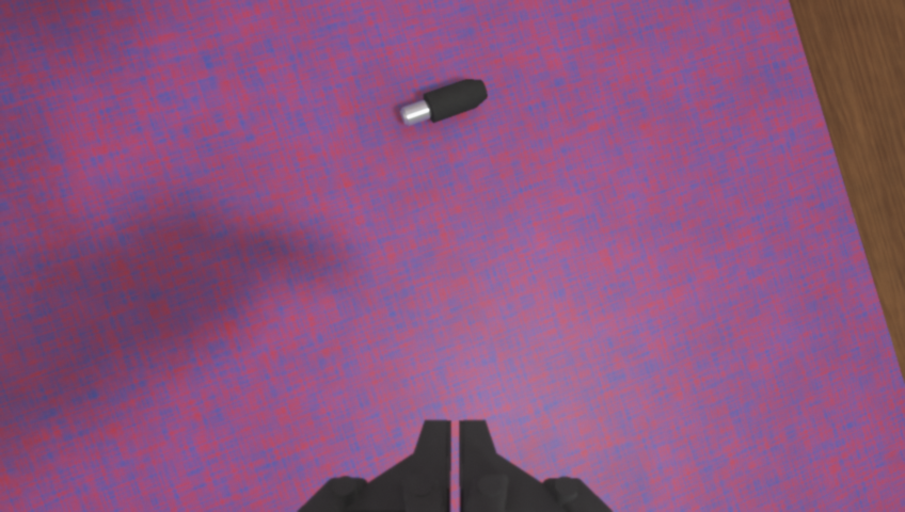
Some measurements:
depth of the plug seen at 446,101: 296 millimetres.
point 271,80 left/right of gripper: Left.
jaw tips to point 422,236 forward along the gripper's pointing direction: 171 millimetres.
point 172,442 along-axis offset from fingertips: 100 millimetres.
